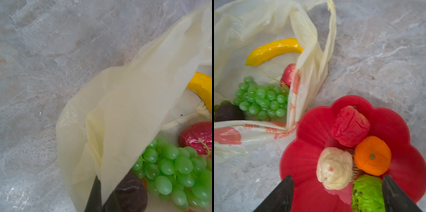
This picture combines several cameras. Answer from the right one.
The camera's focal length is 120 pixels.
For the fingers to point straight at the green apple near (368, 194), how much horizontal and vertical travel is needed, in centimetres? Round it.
5 cm to the right, then 10 cm down
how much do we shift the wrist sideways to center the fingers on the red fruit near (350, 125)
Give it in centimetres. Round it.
2 cm to the right
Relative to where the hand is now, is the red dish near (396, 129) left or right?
Right
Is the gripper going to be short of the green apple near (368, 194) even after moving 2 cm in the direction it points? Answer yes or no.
Yes
